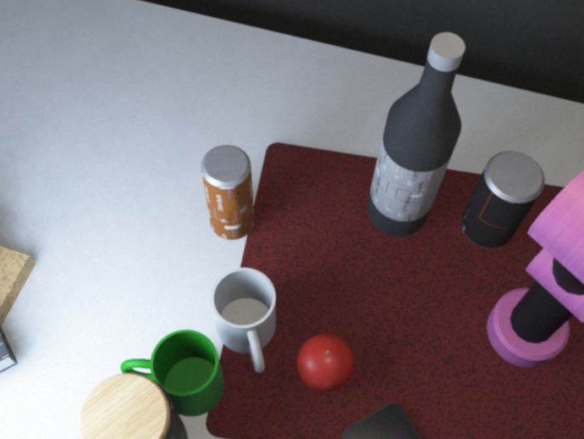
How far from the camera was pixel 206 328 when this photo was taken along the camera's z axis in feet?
2.747

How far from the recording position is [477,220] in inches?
33.38

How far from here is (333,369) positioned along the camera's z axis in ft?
2.495

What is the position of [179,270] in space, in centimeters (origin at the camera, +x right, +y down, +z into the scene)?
(-13.2, 6.0, 87.0)

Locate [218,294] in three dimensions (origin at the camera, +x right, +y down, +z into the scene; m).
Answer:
(-0.079, 0.081, 0.791)

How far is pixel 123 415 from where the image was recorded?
652mm

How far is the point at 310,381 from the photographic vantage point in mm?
769

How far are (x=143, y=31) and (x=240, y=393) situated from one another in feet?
1.750

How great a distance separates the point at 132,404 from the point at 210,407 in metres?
0.141

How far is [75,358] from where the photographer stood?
0.818 m

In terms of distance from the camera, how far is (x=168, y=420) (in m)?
0.652

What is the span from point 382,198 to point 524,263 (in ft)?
0.647

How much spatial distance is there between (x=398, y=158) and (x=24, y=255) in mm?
438

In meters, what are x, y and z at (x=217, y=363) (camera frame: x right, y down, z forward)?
(-0.074, 0.142, 0.724)

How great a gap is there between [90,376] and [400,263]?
1.238ft

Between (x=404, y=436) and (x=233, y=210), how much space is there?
0.305 m

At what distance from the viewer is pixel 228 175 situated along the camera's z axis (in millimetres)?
772

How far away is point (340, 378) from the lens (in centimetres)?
76.6
